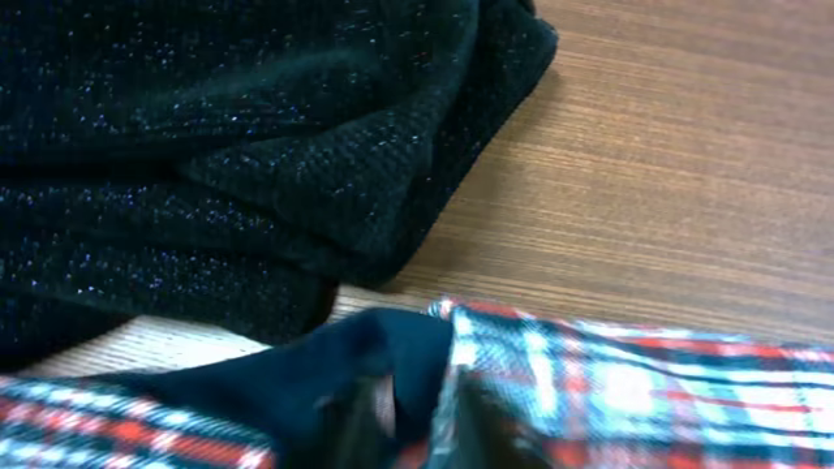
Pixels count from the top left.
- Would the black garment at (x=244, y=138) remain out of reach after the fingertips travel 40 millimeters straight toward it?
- Yes.
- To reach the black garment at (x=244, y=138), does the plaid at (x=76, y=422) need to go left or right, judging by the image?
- Right.
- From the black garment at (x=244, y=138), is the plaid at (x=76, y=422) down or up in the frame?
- Down.
